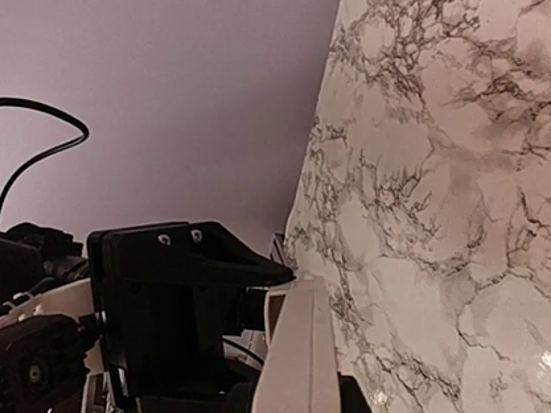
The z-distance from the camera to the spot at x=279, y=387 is 8 cm.
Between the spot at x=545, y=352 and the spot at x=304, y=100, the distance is 64 cm.
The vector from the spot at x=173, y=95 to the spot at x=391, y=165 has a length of 46 cm.
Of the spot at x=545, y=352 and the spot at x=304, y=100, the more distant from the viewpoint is the spot at x=304, y=100.
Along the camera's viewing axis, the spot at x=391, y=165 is 42 cm out.
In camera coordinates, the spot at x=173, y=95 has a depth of 75 cm.
